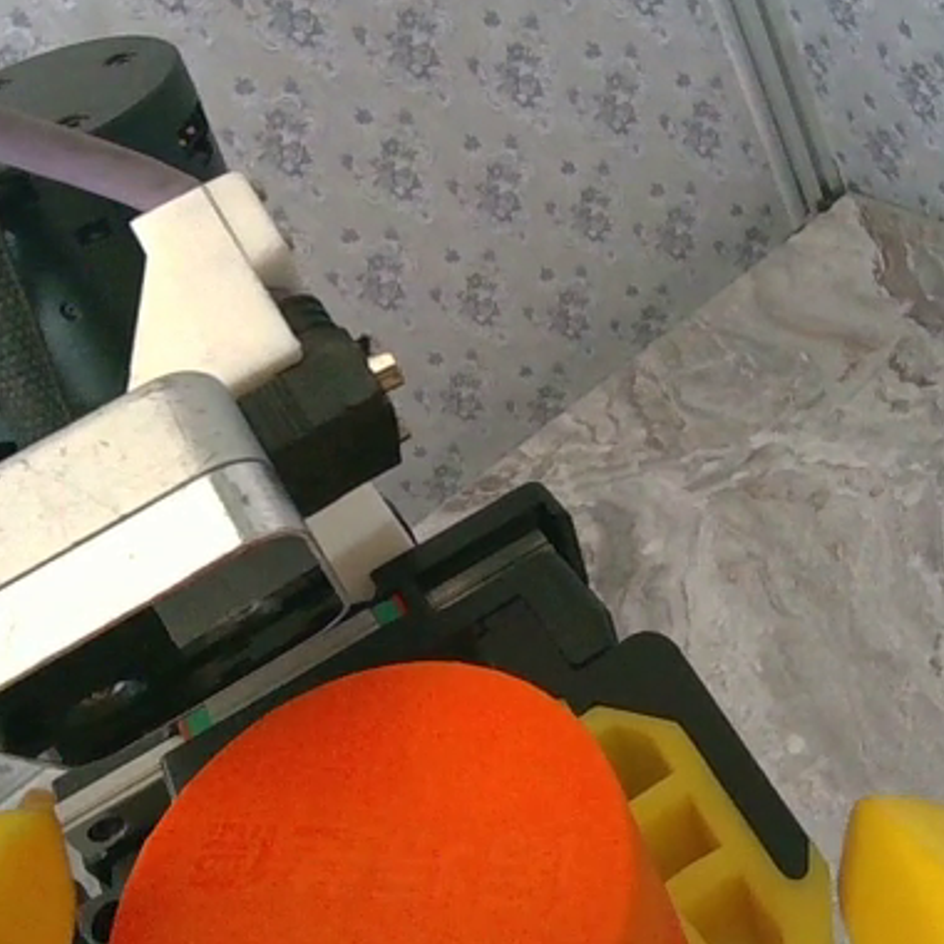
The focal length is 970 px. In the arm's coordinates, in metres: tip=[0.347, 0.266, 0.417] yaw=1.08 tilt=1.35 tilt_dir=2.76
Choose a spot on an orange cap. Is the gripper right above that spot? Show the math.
Orange cap: at (406, 885)
Spot straight below the gripper: (456, 850)
Error right in the image ≈ 0.003 m
Error up in the image ≈ -0.010 m
Image right, in the arm's axes = (cos(yaw), sin(yaw)) = (cos(1.08), sin(1.08)) = (0.471, 0.882)
Image up, in the arm's axes = (-sin(yaw), cos(yaw)) = (-0.882, 0.471)
Move = error right · image right + error up · image up = 0.003 · (0.471, 0.882) + (-0.010) · (-0.882, 0.471) = (0.010, -0.002) m
New position = tip + move = (0.347, 0.266) + (0.010, -0.002) = (0.357, 0.264) m
Distance to move = √(0.010² + (-0.002)²) = 0.010 m
Lined up (within 0.02 m)? 0.010 < 0.02, so yes
